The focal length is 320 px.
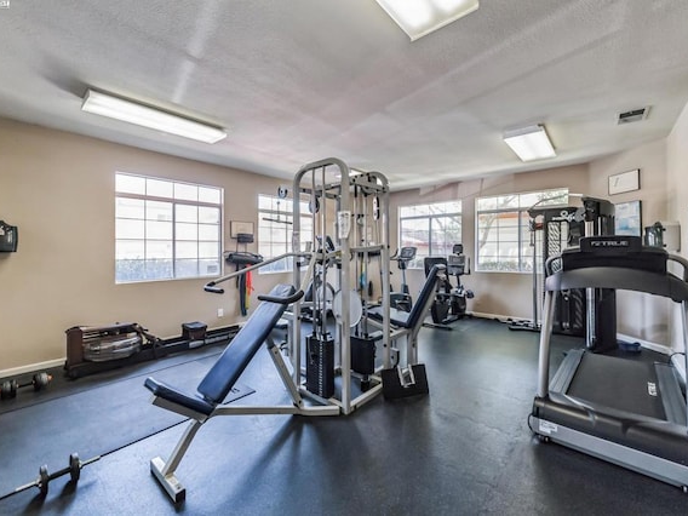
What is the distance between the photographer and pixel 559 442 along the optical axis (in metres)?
2.15

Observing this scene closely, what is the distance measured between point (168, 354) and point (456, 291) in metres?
4.71

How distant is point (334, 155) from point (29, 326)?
4145 mm

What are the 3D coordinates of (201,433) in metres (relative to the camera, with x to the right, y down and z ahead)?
(-1.07, 1.32, 2.43)

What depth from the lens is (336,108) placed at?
3.05 metres

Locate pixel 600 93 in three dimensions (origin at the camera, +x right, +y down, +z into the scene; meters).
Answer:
(2.27, -1.46, 2.77)

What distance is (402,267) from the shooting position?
18.1 ft

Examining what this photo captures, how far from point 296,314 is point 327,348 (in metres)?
0.42

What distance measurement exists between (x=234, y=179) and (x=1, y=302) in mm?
3185

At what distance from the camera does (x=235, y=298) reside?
5444mm

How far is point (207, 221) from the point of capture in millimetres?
5159

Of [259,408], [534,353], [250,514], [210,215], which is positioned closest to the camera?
[250,514]

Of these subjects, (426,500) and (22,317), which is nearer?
(426,500)

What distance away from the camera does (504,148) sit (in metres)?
4.26

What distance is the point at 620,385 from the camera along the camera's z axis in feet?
8.44

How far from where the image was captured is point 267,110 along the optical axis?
3139 millimetres

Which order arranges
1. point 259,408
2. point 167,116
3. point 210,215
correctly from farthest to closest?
point 210,215 > point 167,116 > point 259,408

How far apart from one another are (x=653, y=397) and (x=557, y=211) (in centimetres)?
311

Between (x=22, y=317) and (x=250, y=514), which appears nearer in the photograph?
(x=250, y=514)

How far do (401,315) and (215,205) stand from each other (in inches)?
140

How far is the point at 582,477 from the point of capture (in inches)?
73.6

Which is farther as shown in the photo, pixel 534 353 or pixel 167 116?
pixel 534 353

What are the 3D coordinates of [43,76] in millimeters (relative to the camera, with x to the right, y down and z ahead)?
(-2385, -1437, 2584)
